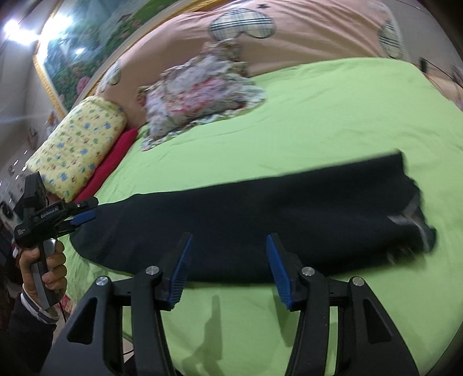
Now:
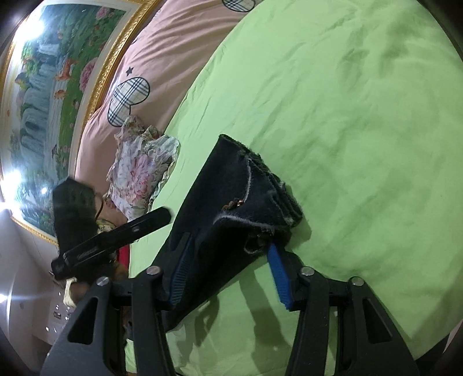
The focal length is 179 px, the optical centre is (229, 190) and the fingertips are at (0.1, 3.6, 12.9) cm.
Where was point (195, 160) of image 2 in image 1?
[284, 128]
